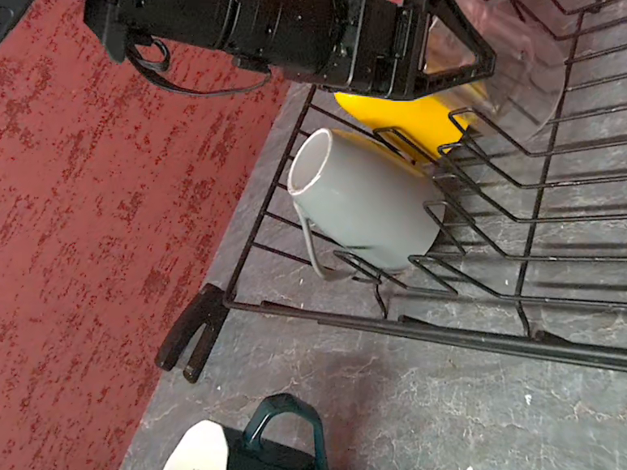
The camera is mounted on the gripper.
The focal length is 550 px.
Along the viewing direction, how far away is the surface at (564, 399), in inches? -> Around 12.2 in
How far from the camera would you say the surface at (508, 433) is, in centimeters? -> Around 33.2 cm
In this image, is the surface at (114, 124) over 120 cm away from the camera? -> No
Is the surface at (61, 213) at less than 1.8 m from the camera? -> Yes
